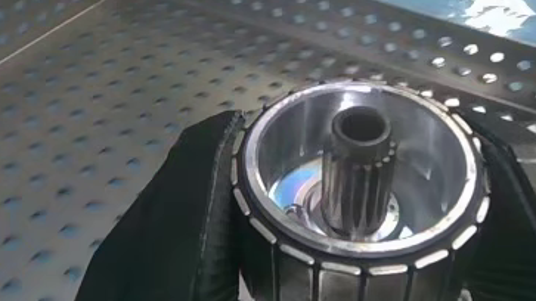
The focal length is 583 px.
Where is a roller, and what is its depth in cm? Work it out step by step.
Location: (359, 219)
Edge pixels: (241, 217), (484, 217)
Span in the image = 484 - 241 = 243 px
True span ≈ 3.2 cm
Distance = focal length * true span / span in the image = 583 * 3.2 / 243 = 7.7 cm
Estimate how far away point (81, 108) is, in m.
0.289
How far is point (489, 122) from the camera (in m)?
0.088
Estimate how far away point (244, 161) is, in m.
0.083
